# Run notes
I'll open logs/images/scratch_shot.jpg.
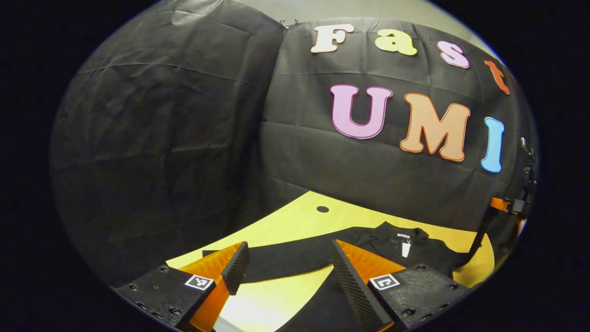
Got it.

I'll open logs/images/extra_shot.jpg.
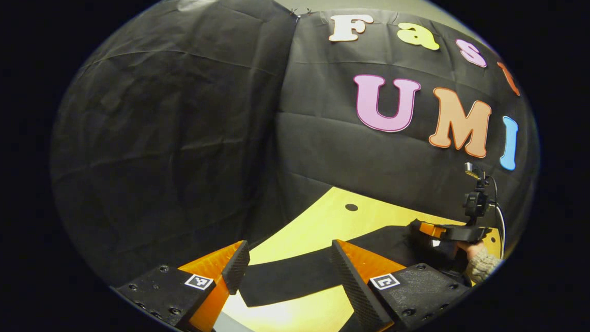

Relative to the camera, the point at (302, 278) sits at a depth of 26.4 centimeters.
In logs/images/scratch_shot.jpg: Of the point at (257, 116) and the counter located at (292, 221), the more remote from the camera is the point at (257, 116).
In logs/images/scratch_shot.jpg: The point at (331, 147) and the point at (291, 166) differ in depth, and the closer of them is the point at (331, 147).
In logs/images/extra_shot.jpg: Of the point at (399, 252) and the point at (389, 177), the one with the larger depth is the point at (389, 177).
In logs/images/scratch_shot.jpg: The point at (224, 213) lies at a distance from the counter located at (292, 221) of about 45.8 centimeters.
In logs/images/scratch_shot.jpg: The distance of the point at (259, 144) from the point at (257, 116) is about 21.0 centimeters.
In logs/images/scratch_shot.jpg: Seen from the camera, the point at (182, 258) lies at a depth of 26.6 centimeters.
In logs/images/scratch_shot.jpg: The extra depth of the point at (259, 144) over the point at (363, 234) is 57.3 centimeters.
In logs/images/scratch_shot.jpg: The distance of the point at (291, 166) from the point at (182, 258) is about 73.6 centimeters.
